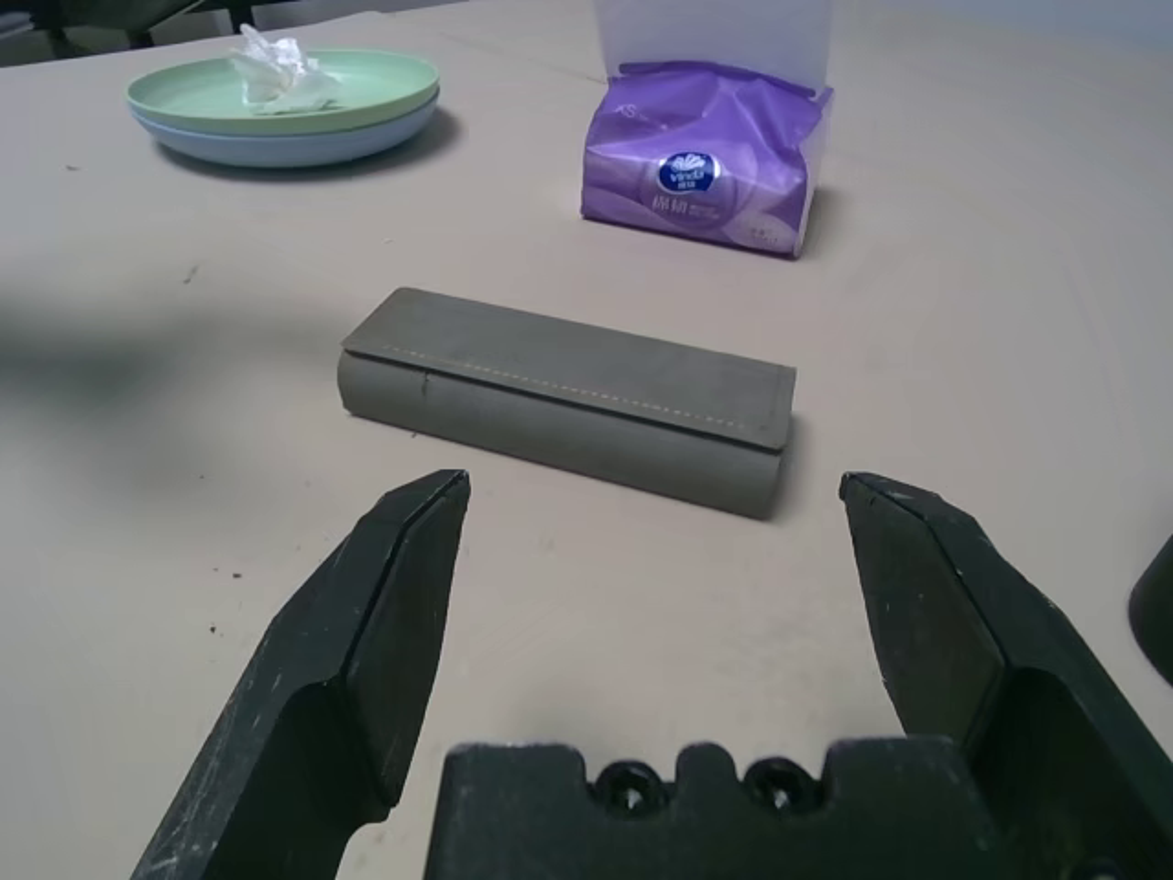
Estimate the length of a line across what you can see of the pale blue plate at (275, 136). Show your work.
True span ≈ 14.9 cm
Endpoints: (157, 140), (417, 132)
Apparent span = sqrt((417 - 157)^2 + (140 - 132)^2) = 260 px
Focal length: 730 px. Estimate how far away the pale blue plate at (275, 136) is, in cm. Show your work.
Distance = focal length * true span / apparent span = 730 * 14.9 / 260 = 41.8 cm
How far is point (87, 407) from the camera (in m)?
0.251
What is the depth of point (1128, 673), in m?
0.192
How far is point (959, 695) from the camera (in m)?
0.084
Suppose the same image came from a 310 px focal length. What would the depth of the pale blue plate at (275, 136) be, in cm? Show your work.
Distance = focal length * true span / apparent span = 310 * 14.9 / 260 = 17.8 cm
